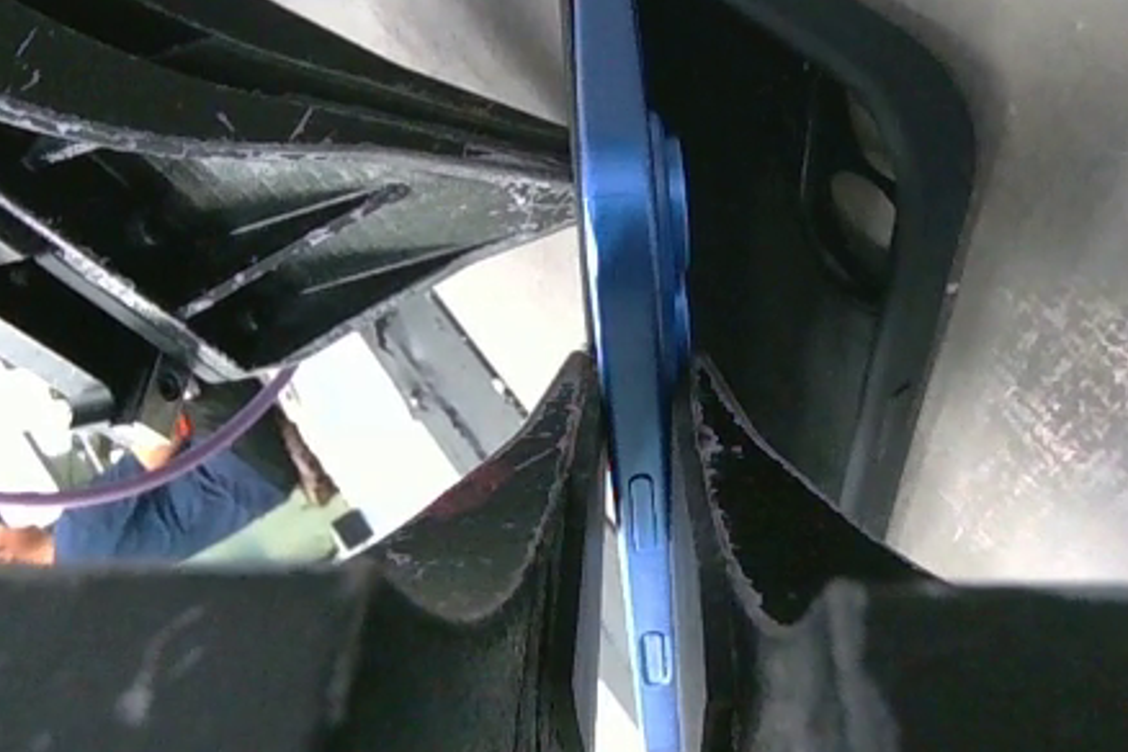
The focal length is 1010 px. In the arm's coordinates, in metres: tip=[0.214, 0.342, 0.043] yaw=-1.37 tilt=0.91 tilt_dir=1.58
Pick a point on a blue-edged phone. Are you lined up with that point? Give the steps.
Blue-edged phone: pixel (632, 178)
Going straight down, the gripper lands at: (772, 293)
Error right in the image: about 0.004 m
Error up in the image: about 0.040 m
Image right, in the arm's axes = (cos(yaw), sin(yaw)) = (cos(-1.37), sin(-1.37)) = (0.199, -0.980)
Image up, in the arm's axes = (-sin(yaw), cos(yaw)) = (0.980, 0.199)
Move = error right * image right + error up * image up = 0.004 * (0.199, -0.980) + 0.040 * (0.980, 0.199) = (0.040, 0.004) m
New position = tip + move = (0.214, 0.342) + (0.040, 0.004) = (0.254, 0.346) m
Distance to move = sqrt(0.040^2 + 0.004^2) = 0.040 m
Lined up (within 0.02 m)? 0.040 >= 0.02, so no
